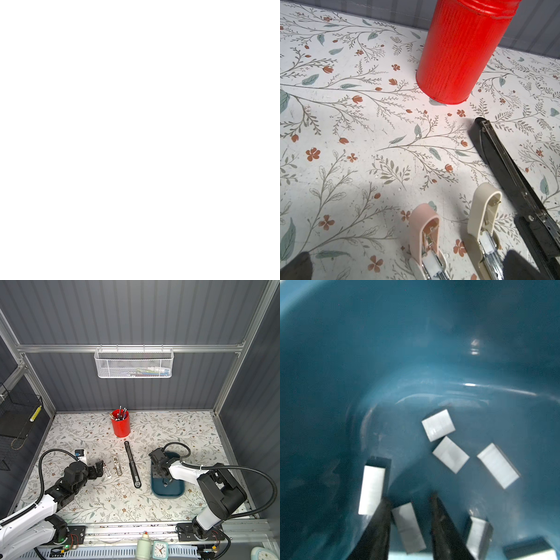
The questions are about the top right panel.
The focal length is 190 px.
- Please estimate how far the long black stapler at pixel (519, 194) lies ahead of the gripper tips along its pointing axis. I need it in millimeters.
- around 131 millimeters
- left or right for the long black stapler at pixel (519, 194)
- right
